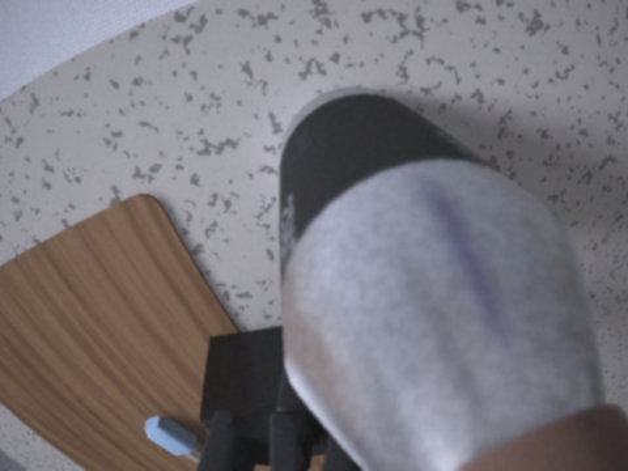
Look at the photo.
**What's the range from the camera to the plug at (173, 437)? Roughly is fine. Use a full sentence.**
As far as I can tell, the plug at (173, 437) is 18 centimetres from the camera.

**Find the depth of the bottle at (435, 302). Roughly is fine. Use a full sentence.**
Along the camera's viewing axis, the bottle at (435, 302) is 4 centimetres out.

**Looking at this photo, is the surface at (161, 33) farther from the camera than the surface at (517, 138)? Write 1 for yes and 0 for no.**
0

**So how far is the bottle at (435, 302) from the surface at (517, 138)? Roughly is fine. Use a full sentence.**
Taking depth into account, the bottle at (435, 302) and the surface at (517, 138) are 12 centimetres apart.

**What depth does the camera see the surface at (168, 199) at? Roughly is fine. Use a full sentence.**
The camera is separated from the surface at (168, 199) by 13 centimetres.

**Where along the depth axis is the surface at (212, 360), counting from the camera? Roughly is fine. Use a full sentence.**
Measured from the camera, the surface at (212, 360) is 15 centimetres away.

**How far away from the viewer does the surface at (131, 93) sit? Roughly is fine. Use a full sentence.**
The distance from the camera to the surface at (131, 93) is 11 centimetres.

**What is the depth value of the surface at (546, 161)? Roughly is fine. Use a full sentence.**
The range from the camera to the surface at (546, 161) is 13 centimetres.

